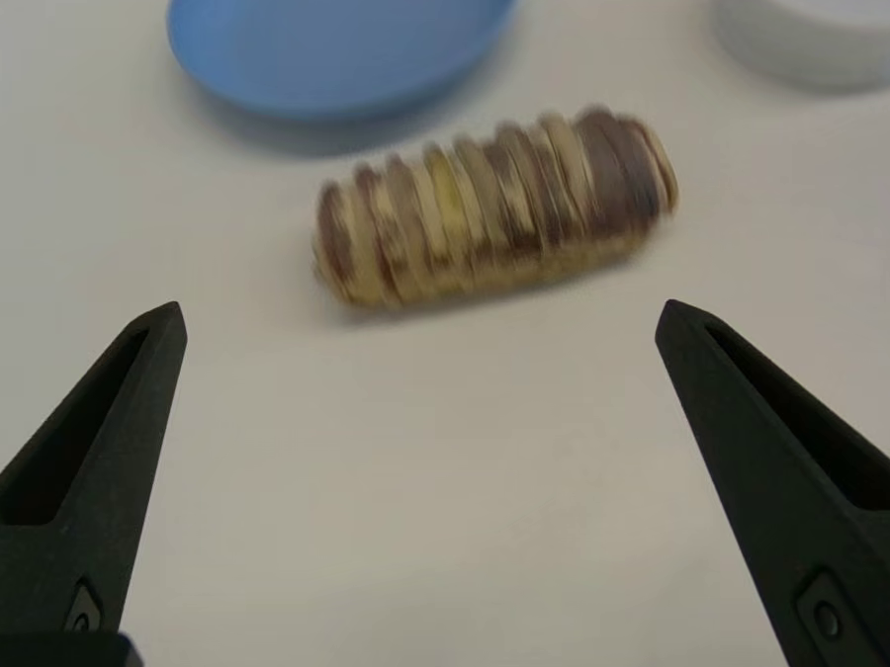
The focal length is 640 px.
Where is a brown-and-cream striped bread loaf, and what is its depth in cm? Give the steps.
Position in the image: (494, 205)
Endpoints: (313, 251), (674, 171)
Size in the image = √((674 − 313)² + (251 − 171)²) = 370 px
Real size ≈ 14.8 cm
Depth = focal length × real size ÷ size in the image = 640 × 14.8 ÷ 370 = 25.6 cm
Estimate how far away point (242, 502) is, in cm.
24.8
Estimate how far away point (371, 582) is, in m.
0.23
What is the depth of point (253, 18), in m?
0.38
